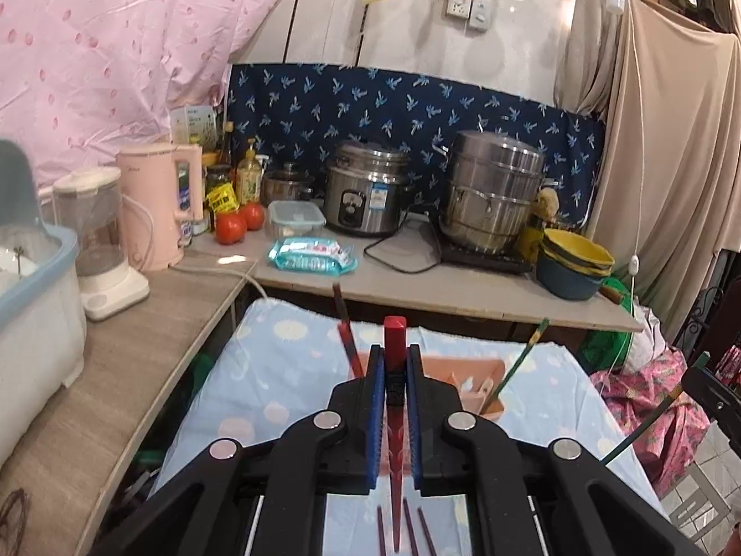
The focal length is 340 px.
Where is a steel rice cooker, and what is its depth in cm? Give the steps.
Location: (367, 179)
Edges: (362, 234), (370, 143)
Apparent size = sqrt((370 - 362)^2 + (234 - 143)^2) = 91 px
True size: about 26.5 cm
Distance = focal length * true size / apparent size = 340 * 26.5 / 91 = 99.0 cm
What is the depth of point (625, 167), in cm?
102.8
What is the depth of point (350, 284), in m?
0.740
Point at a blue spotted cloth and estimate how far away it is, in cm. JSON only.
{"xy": [278, 369], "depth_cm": 48.2}
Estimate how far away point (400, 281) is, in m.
0.798
